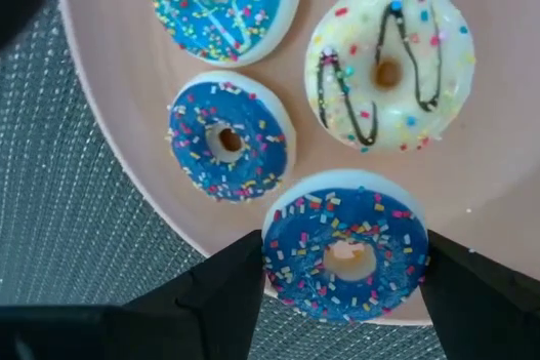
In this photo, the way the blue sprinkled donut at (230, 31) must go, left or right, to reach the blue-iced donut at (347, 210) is right.
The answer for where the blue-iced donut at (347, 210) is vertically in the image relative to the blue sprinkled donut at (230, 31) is down.
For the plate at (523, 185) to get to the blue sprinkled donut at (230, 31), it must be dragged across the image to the left.
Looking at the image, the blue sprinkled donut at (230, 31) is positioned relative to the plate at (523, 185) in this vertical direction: up.
